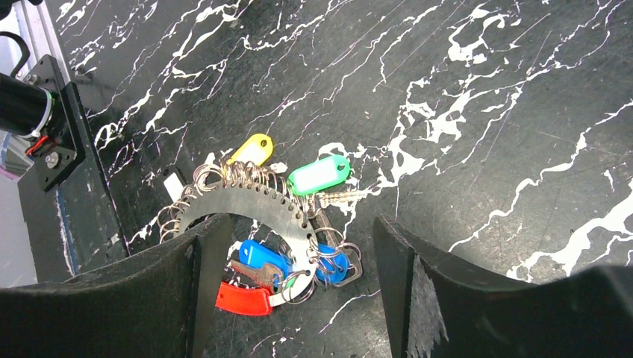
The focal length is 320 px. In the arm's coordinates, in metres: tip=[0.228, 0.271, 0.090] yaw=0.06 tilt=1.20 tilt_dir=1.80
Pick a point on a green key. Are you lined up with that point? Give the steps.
Green key: at (324, 173)
Spot straight below the gripper: (350, 238)
Offset right in the image ≈ -0.017 m
Offset up in the image ≈ 0.047 m
Image right, in the arm's axes = (cos(yaw), sin(yaw)) = (cos(0.06), sin(0.06)) = (0.998, 0.060)
Image up, in the arm's axes = (-sin(yaw), cos(yaw)) = (-0.060, 0.998)
Move = offset right · image right + offset up · image up = -0.017 · (0.998, 0.060) + 0.047 · (-0.060, 0.998) = (-0.020, 0.046) m
Goal = tip + move = (0.228, 0.271) + (-0.020, 0.046) = (0.208, 0.317) m
Length of the move = √((-0.020)² + 0.046²) = 0.050 m
Lined up (within 0.02 m)? 0.050 ≥ 0.02, so no
